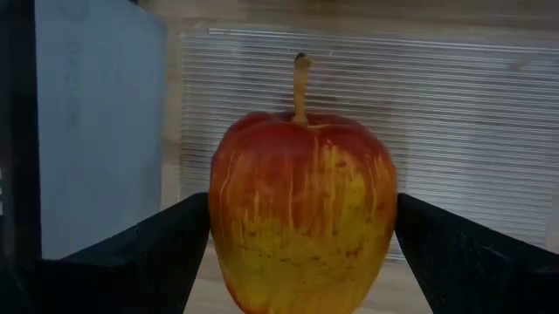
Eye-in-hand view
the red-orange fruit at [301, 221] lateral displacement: Left: 0.4 cm.
